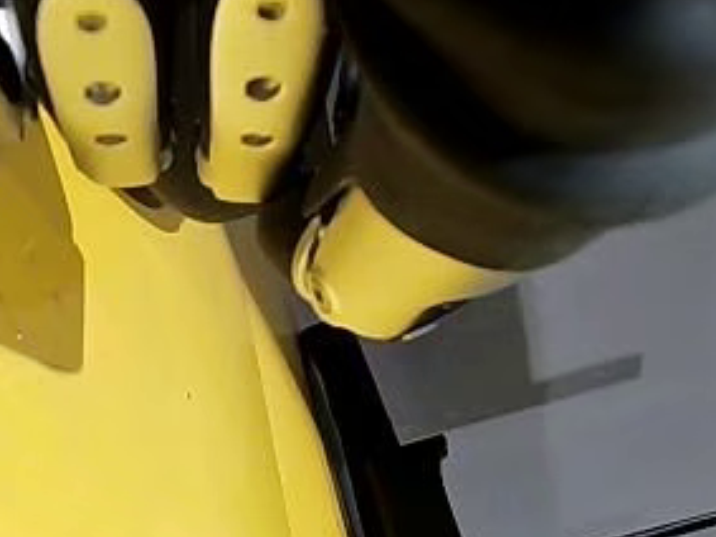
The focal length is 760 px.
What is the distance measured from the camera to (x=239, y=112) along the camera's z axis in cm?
9.2

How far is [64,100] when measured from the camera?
9.2cm

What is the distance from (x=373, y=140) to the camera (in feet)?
0.249

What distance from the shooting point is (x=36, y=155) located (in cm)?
11.9

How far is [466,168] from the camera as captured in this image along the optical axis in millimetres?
69

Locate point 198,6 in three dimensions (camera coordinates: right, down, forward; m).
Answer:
(-0.018, -0.029, 0.083)

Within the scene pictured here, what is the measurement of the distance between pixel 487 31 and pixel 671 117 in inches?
0.58

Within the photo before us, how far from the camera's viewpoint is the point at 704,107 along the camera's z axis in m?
0.061

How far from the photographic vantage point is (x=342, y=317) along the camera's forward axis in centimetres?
10.3

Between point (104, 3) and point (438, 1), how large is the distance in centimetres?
4.3

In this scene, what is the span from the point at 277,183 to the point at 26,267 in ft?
0.126

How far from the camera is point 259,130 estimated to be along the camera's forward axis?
0.095m

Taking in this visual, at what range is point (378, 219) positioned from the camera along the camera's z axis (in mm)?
82

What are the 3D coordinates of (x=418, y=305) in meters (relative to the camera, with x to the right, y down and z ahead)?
(0.007, 0.004, 0.095)

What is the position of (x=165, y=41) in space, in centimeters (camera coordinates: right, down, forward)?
(-2.4, -2.8, 9.1)
